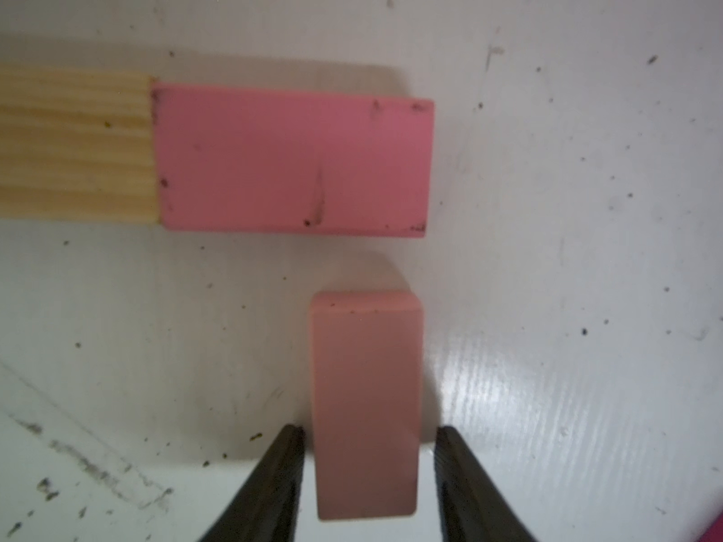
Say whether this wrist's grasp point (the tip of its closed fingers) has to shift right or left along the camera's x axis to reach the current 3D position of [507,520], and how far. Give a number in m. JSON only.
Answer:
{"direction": "right", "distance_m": 0.026}

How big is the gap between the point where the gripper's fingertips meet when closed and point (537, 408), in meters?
0.056

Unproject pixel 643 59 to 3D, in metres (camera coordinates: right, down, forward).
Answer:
(0.074, -0.052, 0.077)

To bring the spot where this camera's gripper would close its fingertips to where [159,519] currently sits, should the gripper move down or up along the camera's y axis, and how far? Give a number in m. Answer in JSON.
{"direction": "down", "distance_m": 0.028}

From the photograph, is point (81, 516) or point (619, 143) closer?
point (619, 143)

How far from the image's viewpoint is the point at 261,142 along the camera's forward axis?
6.6 cm

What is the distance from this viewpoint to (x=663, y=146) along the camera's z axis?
0.081 meters

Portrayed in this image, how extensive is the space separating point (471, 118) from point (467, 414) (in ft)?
0.279

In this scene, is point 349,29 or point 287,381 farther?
point 287,381

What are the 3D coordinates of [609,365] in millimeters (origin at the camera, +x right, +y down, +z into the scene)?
(81, 29, 96)

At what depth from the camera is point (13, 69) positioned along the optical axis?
0.063 m

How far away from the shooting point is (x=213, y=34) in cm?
7.4

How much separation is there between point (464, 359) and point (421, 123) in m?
0.066

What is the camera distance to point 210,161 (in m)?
0.067

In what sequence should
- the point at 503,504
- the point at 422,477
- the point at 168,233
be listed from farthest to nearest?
the point at 422,477
the point at 168,233
the point at 503,504

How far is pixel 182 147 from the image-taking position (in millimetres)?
66

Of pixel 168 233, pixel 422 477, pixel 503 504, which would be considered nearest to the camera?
pixel 503 504

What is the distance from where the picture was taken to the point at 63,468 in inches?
3.84

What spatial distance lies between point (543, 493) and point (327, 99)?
0.453 ft

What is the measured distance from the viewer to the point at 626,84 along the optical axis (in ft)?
0.256

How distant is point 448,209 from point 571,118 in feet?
0.129

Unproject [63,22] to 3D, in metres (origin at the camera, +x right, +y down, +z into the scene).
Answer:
(-0.070, -0.055, 0.073)

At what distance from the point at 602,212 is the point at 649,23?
45mm

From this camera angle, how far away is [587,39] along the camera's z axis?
7.6 centimetres

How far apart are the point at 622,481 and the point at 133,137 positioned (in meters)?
0.178

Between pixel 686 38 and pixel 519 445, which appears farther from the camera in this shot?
pixel 519 445

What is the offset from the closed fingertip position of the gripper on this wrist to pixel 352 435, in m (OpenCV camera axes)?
(-0.005, -0.009, -0.014)
